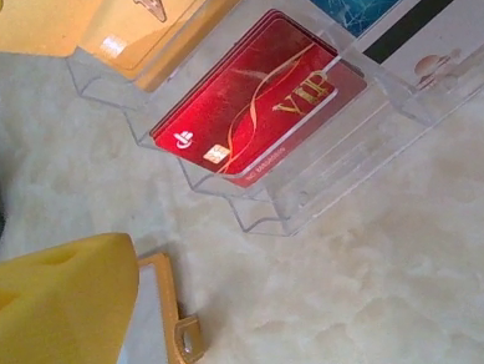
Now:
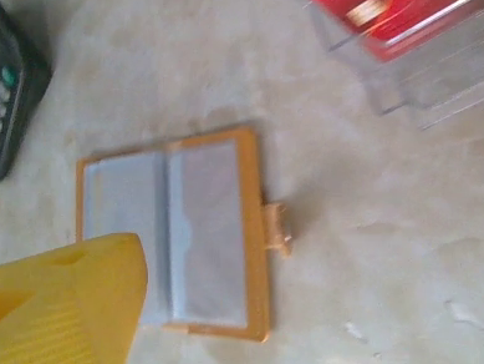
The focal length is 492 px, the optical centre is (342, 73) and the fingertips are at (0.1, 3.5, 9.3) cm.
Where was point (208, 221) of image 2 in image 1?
[139, 342]
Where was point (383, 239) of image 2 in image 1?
[276, 336]
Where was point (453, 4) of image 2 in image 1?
[280, 138]
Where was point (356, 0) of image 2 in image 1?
[206, 147]
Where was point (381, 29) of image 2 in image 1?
[234, 164]
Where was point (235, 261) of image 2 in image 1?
out of view
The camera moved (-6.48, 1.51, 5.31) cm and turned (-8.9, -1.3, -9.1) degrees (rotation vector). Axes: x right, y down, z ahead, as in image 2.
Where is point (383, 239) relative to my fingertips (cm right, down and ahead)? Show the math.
Match in image 1: (276, 336)
Lens distortion: small
With the camera's turn undone = (276, 336) rotated by (8.9, 1.3, 9.1) degrees = (259, 233)
Shift in x = 259 - 383 = -124 px
Pixels from centre = 259 - 342 = -83 px
Depth = (focal length * move right - pixels from centre * move ahead) / shift = (492 * (-6.48) - (-83) * 5.31) / (-124) = (-3188.16 - (-440.73)) / (-124) = -2747.43 / (-124) = 22.2 cm
Right of the camera = (x - centre x) * depth / focal length = (383 - 342) * 22.2 / 492 = 1.8 cm
Down from the camera = (y - centre y) * depth / focal length = (239 - 73) * 22.2 / 492 = 7.5 cm
Offset = (right, down, depth) - fingertips = (1.8, 7.5, 22.2) - (0.1, 3.5, 9.3) = (1.7, 4.0, 12.9) cm
Between the fingers? no
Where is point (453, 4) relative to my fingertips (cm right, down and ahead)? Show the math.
Match in image 1: (280, 138)
Lens distortion: small
With the camera's turn undone = (280, 138) rotated by (8.9, 1.3, 9.1) degrees = (288, 52)
Shift in x = 288 - 453 = -165 px
Pixels from centre = 288 - 342 = -54 px
Depth = (focal length * move right - pixels from centre * move ahead) / shift = (492 * (-6.48) - (-54) * 5.31) / (-165) = (-3188.16 - (-286.74)) / (-165) = -2901.42 / (-165) = 17.6 cm
Right of the camera = (x - centre x) * depth / focal length = (453 - 342) * 17.6 / 492 = 4.0 cm
Down from the camera = (y - centre y) * depth / focal length = (4 - 73) * 17.6 / 492 = -2.5 cm
Offset = (right, down, depth) - fingertips = (4.0, -2.5, 17.6) - (0.1, 3.5, 9.3) = (3.9, -6.0, 8.3) cm
Between the fingers? no
